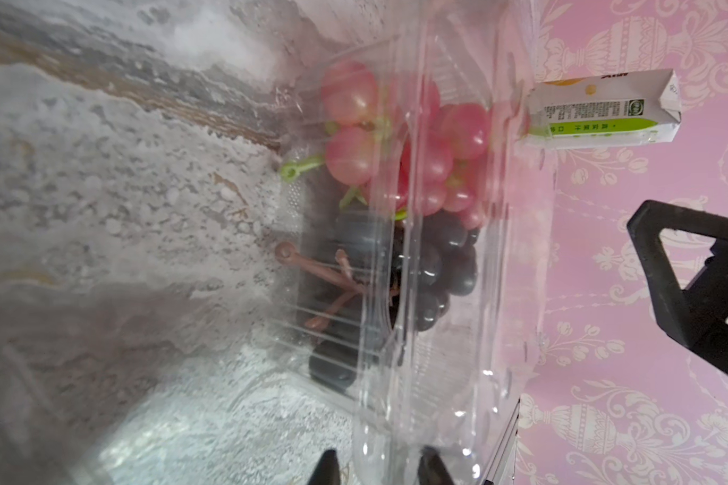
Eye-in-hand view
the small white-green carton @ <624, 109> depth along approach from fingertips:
24.6 cm.
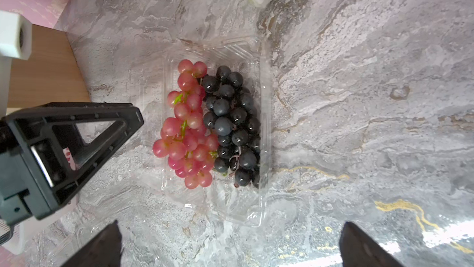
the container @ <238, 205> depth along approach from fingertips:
13.7 cm.
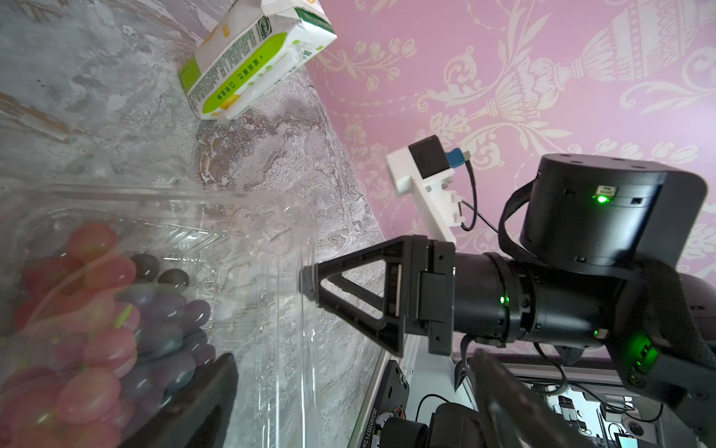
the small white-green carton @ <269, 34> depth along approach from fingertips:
14.4 cm.
